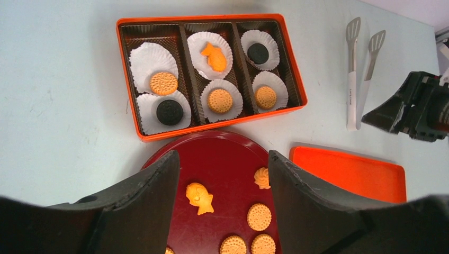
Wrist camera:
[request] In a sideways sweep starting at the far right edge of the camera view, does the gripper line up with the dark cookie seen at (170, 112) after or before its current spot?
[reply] after
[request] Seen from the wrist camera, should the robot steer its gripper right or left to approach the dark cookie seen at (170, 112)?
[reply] left
